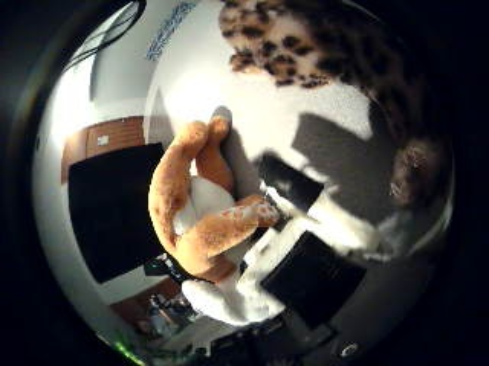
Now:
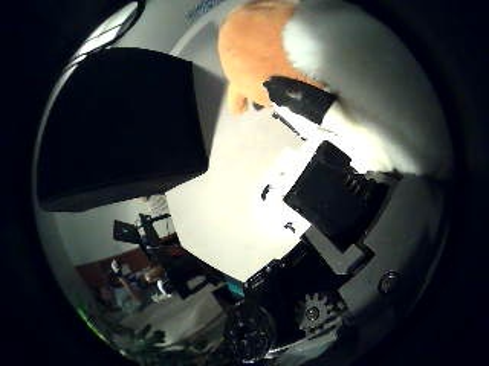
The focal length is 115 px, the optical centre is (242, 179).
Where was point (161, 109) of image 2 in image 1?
hidden
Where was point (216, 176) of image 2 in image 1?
hidden
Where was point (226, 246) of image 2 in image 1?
hidden
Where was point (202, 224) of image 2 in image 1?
hidden
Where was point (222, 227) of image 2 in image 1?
hidden
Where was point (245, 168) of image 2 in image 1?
hidden
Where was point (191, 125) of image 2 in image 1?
hidden
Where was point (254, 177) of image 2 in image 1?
hidden
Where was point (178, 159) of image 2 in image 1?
hidden
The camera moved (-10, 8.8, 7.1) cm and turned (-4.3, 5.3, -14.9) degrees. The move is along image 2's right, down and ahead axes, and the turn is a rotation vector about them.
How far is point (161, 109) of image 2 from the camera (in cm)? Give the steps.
Match in image 1: hidden, so can't triangulate
Depth ≈ 12.5 cm
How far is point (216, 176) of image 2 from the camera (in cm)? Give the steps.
Match in image 1: hidden, so can't triangulate
Depth ≈ 16.9 cm
